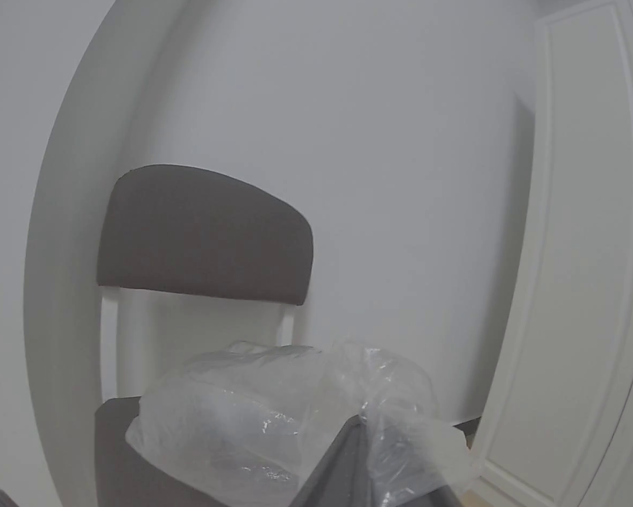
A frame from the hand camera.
- What distance is the spot at pixel <507, 402> from the camera at? (Unit: inches) Tell me briefly.
- In camera coordinates, the spot at pixel <507, 402> has a depth of 25.1 in.
- What distance is the spot at pixel <341, 69> from the camera at? (Unit: inches) Tell me briefly.
- In camera coordinates, the spot at pixel <341, 69> has a depth of 27.0 in.
- What distance is the spot at pixel <562, 417> from the camera at? (Unit: inches) Tell me briefly.
- In camera coordinates, the spot at pixel <562, 417> has a depth of 18.4 in.
